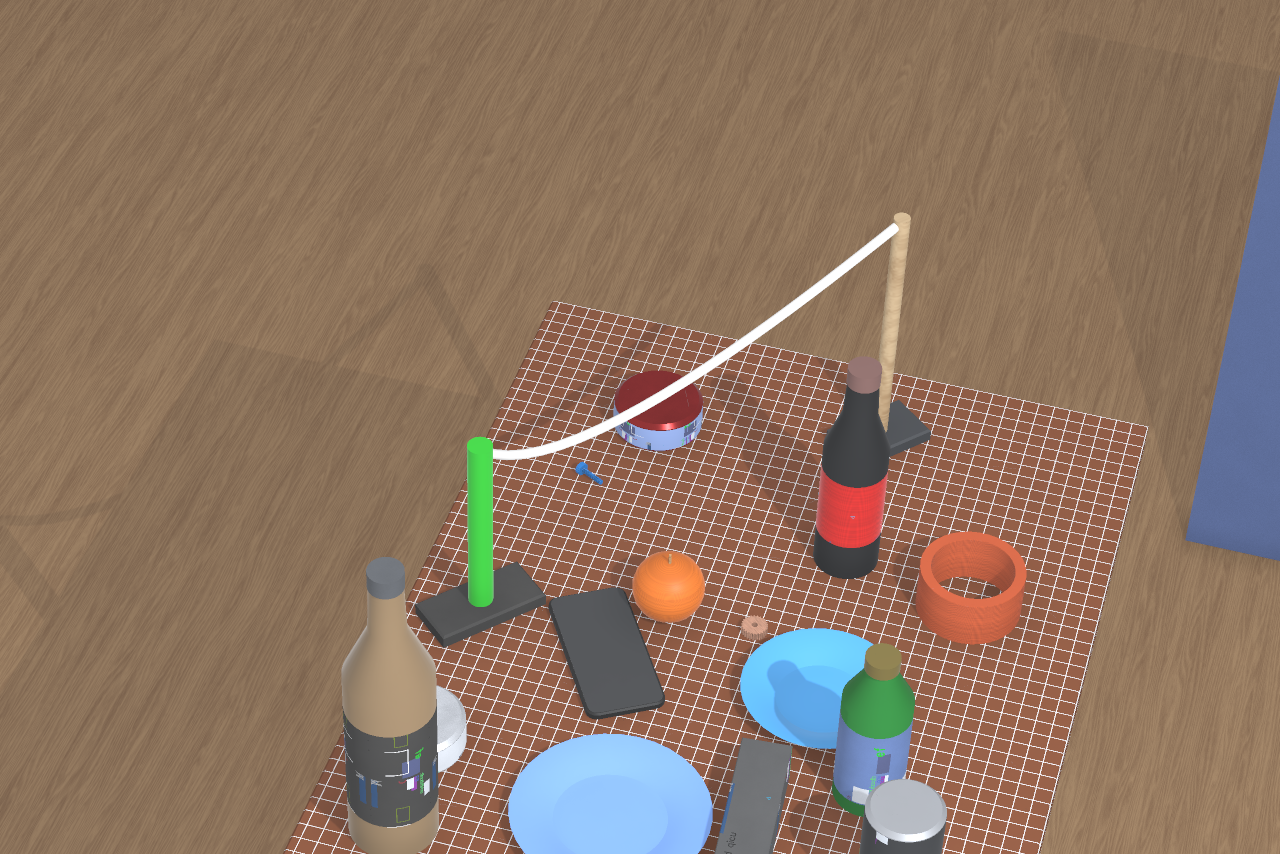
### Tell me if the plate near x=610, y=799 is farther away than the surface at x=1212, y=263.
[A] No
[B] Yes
A

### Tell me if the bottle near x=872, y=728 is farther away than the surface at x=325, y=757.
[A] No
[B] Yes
A

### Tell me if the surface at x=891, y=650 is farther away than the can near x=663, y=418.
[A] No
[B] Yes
A

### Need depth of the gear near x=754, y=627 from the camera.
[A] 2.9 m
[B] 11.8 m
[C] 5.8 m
A

